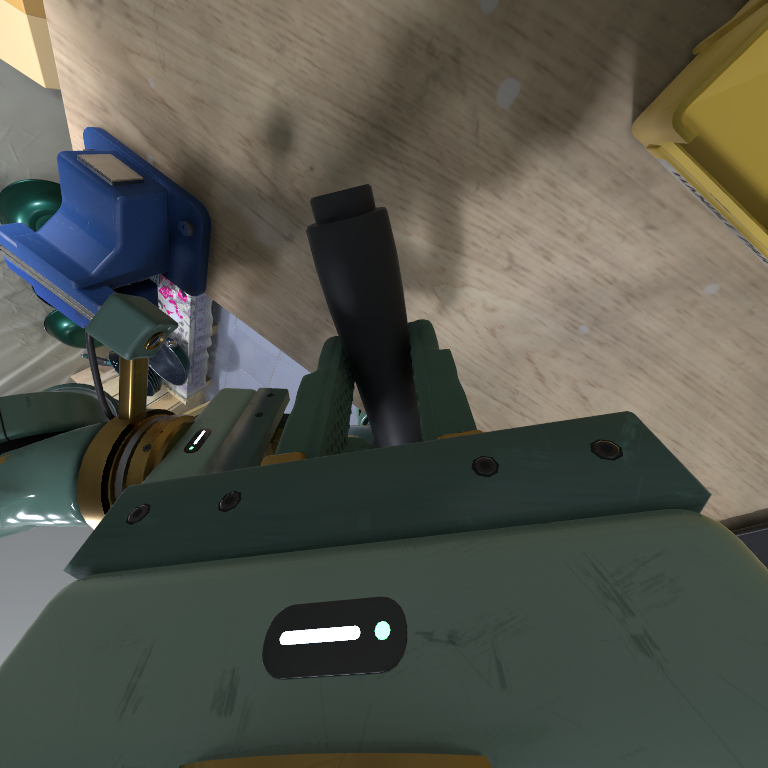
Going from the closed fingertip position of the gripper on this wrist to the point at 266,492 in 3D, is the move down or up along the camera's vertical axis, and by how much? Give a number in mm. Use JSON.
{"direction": "down", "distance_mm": 39}

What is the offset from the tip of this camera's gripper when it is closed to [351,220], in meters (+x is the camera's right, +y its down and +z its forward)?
(-0.009, -0.034, -0.050)

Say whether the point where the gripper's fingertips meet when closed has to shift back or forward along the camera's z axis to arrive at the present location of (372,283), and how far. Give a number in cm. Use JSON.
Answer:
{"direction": "back", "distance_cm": 4.0}

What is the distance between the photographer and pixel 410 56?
0.222 metres

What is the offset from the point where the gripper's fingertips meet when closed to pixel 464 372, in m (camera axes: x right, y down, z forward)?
(0.087, 0.005, 0.190)

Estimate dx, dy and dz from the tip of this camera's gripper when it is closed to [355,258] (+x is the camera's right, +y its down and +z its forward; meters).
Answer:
(-0.008, -0.024, -0.045)

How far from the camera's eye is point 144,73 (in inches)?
12.06

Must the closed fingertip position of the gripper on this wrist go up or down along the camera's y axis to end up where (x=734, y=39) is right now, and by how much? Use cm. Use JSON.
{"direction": "up", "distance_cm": 9.8}

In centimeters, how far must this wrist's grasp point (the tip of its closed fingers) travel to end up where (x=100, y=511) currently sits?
15.6

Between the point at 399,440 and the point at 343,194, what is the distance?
0.102m

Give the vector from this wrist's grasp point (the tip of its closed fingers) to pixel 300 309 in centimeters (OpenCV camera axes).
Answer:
(-9.9, -7.2, 23.6)

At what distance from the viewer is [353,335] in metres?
0.123

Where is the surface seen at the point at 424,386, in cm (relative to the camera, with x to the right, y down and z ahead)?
(1.3, 0.1, 10.3)

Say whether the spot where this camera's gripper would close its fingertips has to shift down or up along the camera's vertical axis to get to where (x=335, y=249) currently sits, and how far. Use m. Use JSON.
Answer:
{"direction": "up", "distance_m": 0.027}

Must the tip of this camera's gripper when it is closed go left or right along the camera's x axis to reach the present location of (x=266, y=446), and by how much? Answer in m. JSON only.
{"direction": "left", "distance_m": 0.065}

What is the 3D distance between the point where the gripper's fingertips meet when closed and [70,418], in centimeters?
17.9

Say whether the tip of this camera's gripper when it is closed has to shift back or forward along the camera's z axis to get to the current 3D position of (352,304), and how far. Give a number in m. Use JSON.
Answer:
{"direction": "back", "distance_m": 0.036}

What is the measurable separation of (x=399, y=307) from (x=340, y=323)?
0.023 m

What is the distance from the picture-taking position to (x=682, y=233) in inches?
8.43
